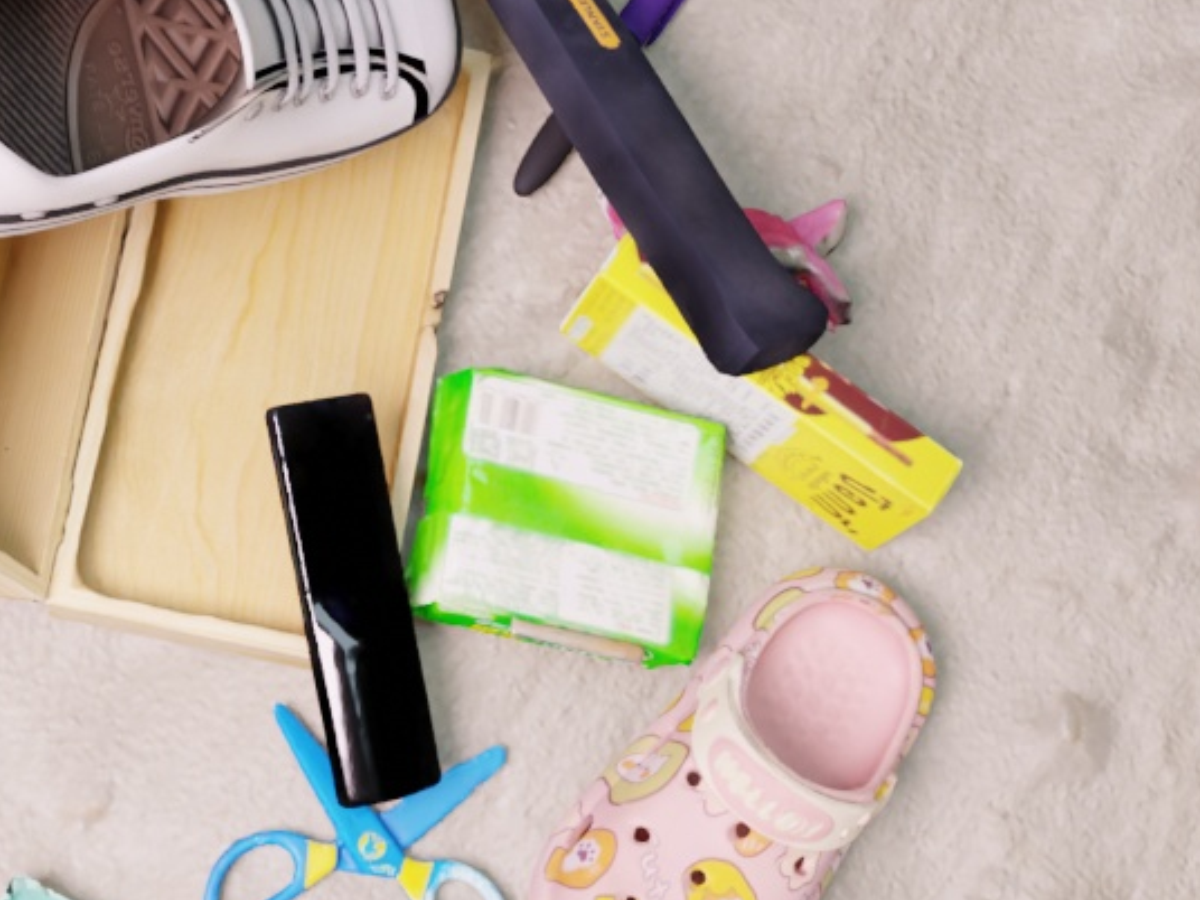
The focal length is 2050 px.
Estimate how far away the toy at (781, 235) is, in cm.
78.8
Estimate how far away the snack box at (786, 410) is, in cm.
76.5
